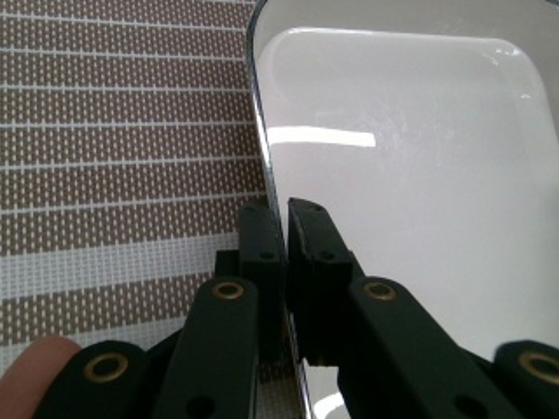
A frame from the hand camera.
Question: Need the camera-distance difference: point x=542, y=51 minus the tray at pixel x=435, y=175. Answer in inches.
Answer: 1 inch

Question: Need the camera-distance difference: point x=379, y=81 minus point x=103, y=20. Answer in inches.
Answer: 1 inch

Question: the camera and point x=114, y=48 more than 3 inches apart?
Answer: yep

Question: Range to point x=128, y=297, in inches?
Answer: 4 inches

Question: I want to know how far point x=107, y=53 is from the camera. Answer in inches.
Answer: 5 inches

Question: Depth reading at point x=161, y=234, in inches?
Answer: 4 inches

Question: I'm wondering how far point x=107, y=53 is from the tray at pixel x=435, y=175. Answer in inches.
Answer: 5 inches

